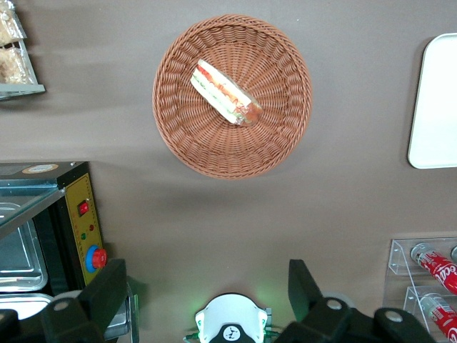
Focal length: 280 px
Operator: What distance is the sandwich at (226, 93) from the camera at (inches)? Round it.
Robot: 18 in
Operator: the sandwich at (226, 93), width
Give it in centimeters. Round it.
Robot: 5 cm
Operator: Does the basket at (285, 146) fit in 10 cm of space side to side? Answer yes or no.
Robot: no
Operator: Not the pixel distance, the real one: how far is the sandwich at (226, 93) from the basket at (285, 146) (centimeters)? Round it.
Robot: 16 cm
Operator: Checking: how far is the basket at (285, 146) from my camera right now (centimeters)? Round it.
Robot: 54 cm
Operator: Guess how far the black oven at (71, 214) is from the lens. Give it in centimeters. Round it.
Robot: 52 cm
